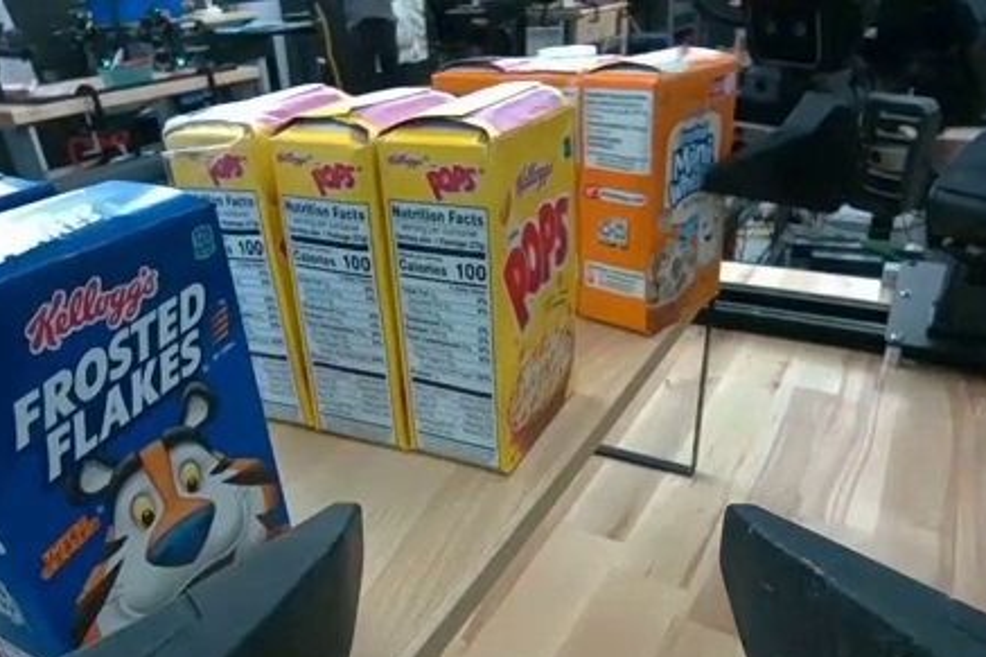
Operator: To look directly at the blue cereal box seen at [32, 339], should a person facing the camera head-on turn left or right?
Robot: right
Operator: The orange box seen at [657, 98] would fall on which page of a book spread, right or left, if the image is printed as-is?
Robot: right
